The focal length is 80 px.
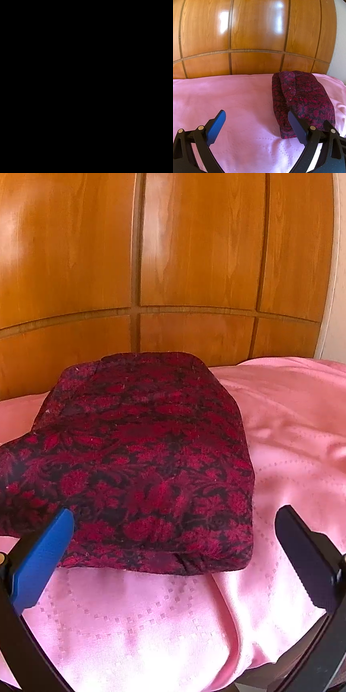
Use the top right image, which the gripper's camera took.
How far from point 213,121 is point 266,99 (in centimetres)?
25.7

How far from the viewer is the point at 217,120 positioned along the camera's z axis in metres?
0.083

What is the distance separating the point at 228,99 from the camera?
1.012ft

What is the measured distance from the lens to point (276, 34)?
0.500 m

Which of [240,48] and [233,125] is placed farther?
[240,48]

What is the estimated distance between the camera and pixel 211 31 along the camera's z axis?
14.81 inches

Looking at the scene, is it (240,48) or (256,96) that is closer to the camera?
(256,96)

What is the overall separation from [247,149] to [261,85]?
1.024 ft

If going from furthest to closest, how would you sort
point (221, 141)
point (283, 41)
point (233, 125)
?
point (283, 41)
point (233, 125)
point (221, 141)

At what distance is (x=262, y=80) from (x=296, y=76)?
0.228m

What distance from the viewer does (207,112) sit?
0.790 feet

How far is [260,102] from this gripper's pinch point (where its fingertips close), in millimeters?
182

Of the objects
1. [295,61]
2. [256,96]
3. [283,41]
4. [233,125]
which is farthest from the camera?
[295,61]

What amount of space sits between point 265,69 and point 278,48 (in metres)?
0.193

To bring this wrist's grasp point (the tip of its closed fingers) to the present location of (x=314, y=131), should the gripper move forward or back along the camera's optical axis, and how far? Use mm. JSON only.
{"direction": "back", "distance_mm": 74}

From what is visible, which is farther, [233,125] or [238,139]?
[233,125]

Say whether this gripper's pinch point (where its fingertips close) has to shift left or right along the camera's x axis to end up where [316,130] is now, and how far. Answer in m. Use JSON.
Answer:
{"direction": "right", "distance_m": 0.059}

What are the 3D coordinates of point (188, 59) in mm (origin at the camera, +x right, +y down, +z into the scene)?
(-516, -206, 412)

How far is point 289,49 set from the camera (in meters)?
0.585

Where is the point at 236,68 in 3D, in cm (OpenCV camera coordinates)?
(-16.4, -13.1, 56.5)

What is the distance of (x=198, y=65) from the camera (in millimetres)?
461

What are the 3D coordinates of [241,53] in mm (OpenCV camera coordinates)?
(-120, -227, 519)

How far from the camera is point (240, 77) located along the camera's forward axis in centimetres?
50.1

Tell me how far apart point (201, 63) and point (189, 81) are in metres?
0.153

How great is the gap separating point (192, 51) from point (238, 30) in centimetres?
35.4

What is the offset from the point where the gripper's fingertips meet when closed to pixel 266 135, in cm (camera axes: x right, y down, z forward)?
(2.7, 9.5, 6.7)

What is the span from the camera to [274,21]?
437 millimetres
